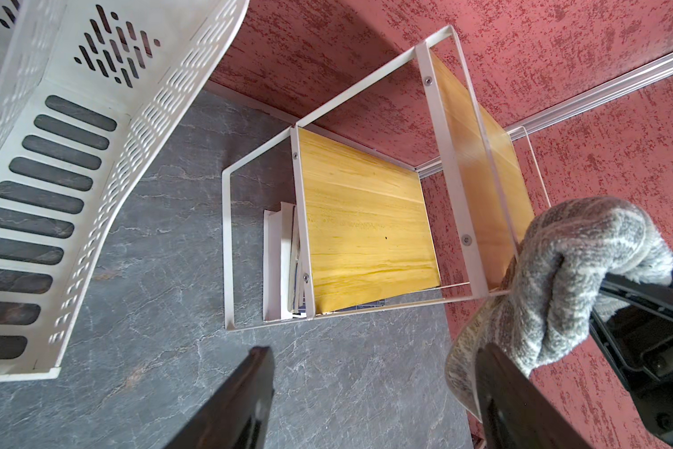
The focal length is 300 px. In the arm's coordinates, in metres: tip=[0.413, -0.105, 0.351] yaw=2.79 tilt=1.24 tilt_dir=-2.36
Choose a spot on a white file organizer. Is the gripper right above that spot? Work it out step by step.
White file organizer: at (108, 46)
Where the gripper would land: (89, 379)
Gap right in the image ≈ -0.107 m (measured parallel to the ground, though from here the point appears right of the landing spot)
Gap up in the image ≈ 0.247 m
Image right, in the arm's axes = (cos(yaw), sin(yaw)) = (cos(2.79), sin(2.79)) = (-0.939, 0.344)
Image up, in the arm's axes = (-sin(yaw), cos(yaw)) = (-0.344, -0.939)
Move = gap right · image right + gap up · image up = -0.107 · (-0.939, 0.344) + 0.247 · (-0.344, -0.939) = (0.016, -0.269) m
Target = tip + move = (0.413, -0.105) + (0.016, -0.269) = (0.429, -0.374) m
Length of the move = √(0.016² + (-0.269)²) = 0.269 m
Lined up (within 0.02 m)? 0.269 ≥ 0.02, so no
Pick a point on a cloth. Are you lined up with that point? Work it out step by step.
Cloth: at (594, 236)
Where the gripper would land: (89, 379)
Gap right in the image ≈ 0.096 m
Gap up in the image ≈ 0.053 m
Image right, in the arm's axes = (cos(yaw), sin(yaw)) = (cos(2.79), sin(2.79)) = (-0.939, 0.344)
Image up, in the arm's axes = (-sin(yaw), cos(yaw)) = (-0.344, -0.939)
Move = gap right · image right + gap up · image up = 0.096 · (-0.939, 0.344) + 0.053 · (-0.344, -0.939) = (-0.108, -0.017) m
Target = tip + move = (0.413, -0.105) + (-0.108, -0.017) = (0.305, -0.122) m
Length of the move = √((-0.108)² + (-0.017)²) = 0.109 m
Lined up (within 0.02 m)? 0.109 ≥ 0.02, so no
